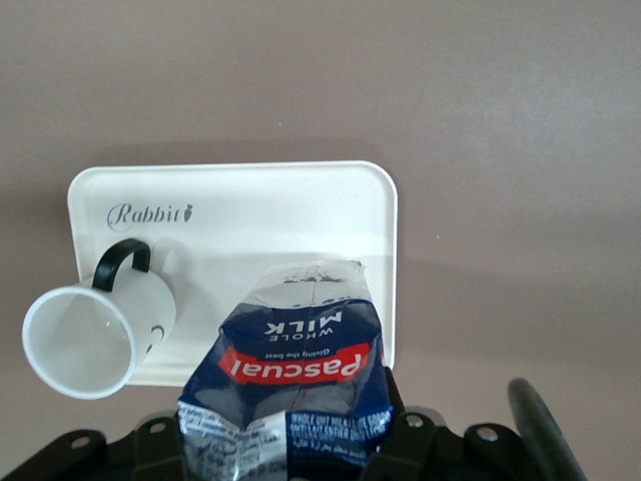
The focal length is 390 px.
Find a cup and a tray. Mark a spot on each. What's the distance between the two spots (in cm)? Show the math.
Cup: at (92, 330), depth ≈ 36.4 cm
Tray: at (218, 222), depth ≈ 36.2 cm
Offset in the image plane ≈ 15.8 cm
Depth offset = 36.4 − 36.2 = 0.2 cm
Distance = √(offset in the image plane² + depth offset²) = √(15.8² + 0.2²) = 15.8 cm
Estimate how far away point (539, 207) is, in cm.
33.9
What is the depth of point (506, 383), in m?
0.38
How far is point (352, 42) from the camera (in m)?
0.32
